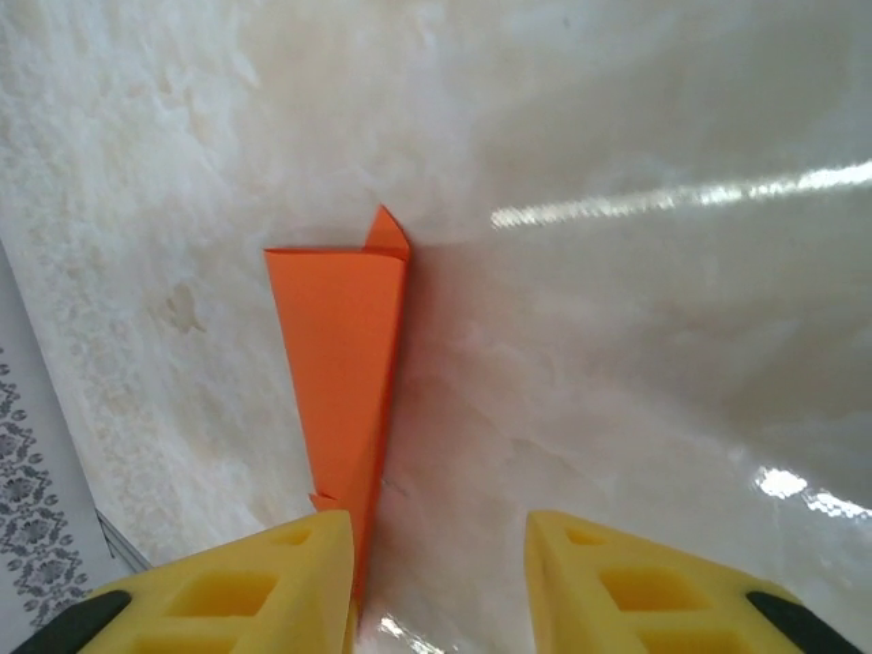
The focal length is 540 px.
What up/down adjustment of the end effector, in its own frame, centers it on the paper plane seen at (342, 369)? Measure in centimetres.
down 2.0
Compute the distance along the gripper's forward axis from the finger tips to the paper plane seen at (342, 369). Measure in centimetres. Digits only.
9.3
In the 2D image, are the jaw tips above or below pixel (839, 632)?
above
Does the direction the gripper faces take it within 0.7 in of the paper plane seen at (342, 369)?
no
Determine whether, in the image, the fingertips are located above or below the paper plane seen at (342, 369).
below
